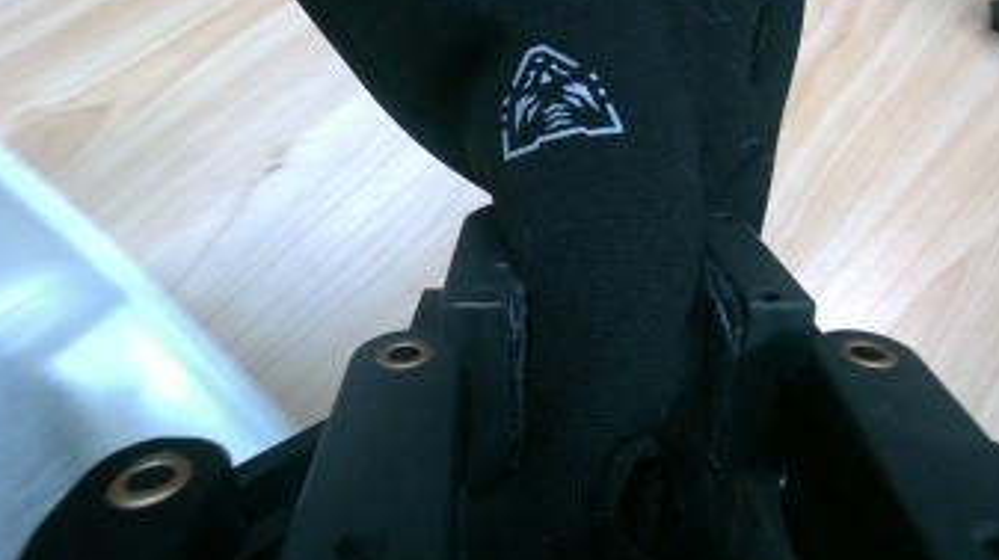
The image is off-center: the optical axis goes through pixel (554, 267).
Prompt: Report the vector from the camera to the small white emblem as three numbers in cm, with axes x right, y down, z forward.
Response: 0.1, -2.4, 9.2

